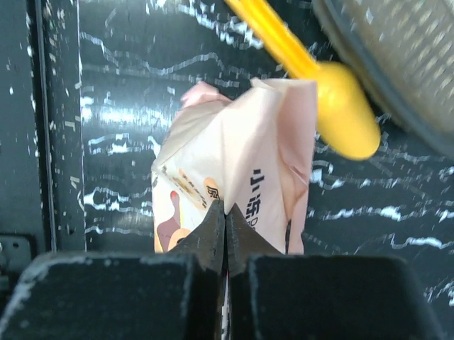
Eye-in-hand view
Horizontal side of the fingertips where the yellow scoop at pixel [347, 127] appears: right
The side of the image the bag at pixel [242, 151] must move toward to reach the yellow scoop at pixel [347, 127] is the right.
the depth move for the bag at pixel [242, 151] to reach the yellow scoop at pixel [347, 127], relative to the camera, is farther
